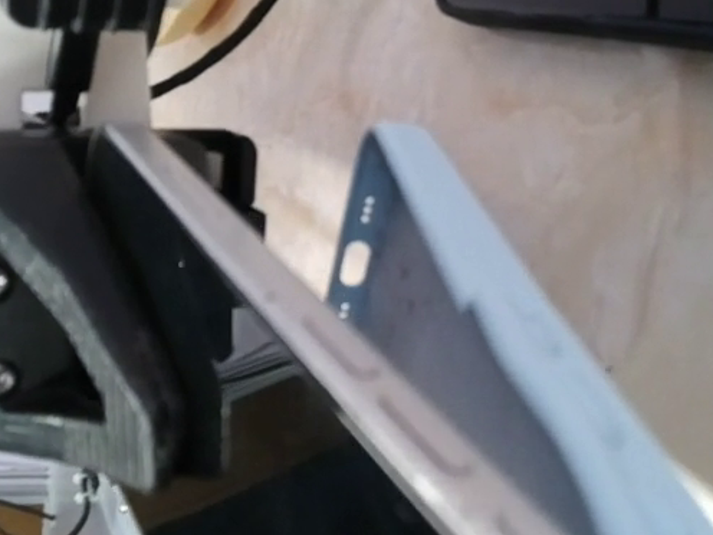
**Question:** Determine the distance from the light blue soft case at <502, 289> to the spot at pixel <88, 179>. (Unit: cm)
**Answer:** 8 cm

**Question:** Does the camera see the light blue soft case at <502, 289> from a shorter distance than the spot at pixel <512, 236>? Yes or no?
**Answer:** yes

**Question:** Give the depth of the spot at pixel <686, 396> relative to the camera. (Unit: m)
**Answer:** 0.14 m

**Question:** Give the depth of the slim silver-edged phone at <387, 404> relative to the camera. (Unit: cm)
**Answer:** 7 cm

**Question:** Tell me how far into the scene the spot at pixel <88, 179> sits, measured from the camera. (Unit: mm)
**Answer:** 134 mm

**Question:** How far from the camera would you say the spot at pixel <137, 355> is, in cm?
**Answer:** 10 cm

